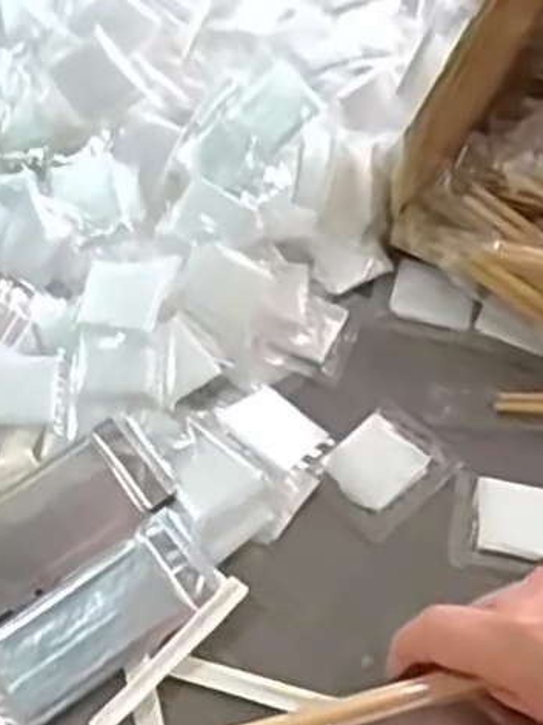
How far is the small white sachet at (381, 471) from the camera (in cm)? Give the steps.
Endpoints: (337, 512), (428, 429)
Real span ≈ 6.0 cm
Span in the image = √((428 − 337)² + (512 − 429)²) = 123 px
Focal length ≈ 1020 px
Distance = focal length × real span / span in the image = 1020 × 6.0 / 123 = 49.8 cm
